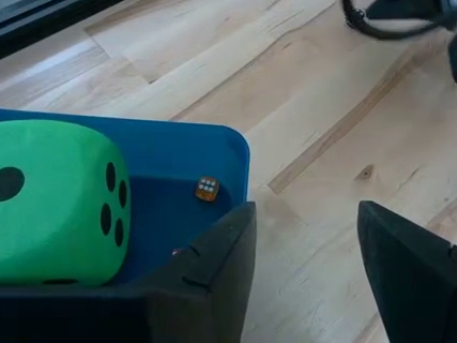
<question>To centre the big green die near (31, 182) in the photo, should the big green die near (31, 182) be slid right or left, as seen from the camera?</question>
<answer>right</answer>
<question>If the arm must grab whichever item is horizontally nearer the right edge of the image, which does it take, the big green die near (31, 182) or the orange-red die near (207, 187)?</question>
<answer>the orange-red die</answer>
<question>With one ping from a sonar on the camera, would it pick up the echo off the big green die near (31, 182) before the one off the orange-red die near (207, 187)?</question>
<answer>yes</answer>
<question>For which would a laser rangefinder at the camera measure a longer light flight time: the orange-red die near (207, 187) or the big green die near (31, 182)?</question>
<answer>the orange-red die</answer>
